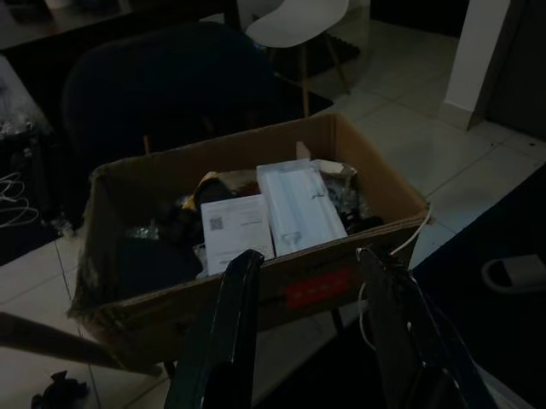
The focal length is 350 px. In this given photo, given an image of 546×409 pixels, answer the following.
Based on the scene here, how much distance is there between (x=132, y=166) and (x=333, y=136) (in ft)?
1.24

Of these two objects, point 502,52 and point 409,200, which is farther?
point 502,52

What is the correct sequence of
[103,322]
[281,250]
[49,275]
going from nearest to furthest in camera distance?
[103,322] → [281,250] → [49,275]

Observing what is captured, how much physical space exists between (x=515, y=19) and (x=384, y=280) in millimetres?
1582

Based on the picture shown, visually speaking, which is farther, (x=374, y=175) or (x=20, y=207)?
(x=20, y=207)

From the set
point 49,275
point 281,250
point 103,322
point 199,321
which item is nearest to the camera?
point 199,321

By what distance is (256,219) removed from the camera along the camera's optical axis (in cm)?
51.6

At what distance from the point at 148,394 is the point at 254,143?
0.67 m

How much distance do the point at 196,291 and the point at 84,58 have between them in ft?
1.64

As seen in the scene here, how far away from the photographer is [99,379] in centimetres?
89.4

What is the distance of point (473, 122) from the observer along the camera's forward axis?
1.50 m

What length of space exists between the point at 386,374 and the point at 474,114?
5.426 ft

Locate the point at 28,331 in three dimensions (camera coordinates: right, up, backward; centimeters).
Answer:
(-40.1, -20.4, -55.9)

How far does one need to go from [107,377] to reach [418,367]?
1.04 meters

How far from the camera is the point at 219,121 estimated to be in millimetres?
723

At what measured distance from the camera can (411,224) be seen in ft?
1.46

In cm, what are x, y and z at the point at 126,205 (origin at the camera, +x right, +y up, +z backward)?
(-28.2, -0.1, -65.1)

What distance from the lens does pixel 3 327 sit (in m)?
0.53

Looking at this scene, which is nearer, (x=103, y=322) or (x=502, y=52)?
(x=103, y=322)

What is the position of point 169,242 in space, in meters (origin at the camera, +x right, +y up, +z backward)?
(-0.172, -0.059, -0.553)

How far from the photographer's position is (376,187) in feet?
1.91

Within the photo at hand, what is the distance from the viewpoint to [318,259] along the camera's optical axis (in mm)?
414

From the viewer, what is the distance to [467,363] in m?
0.07
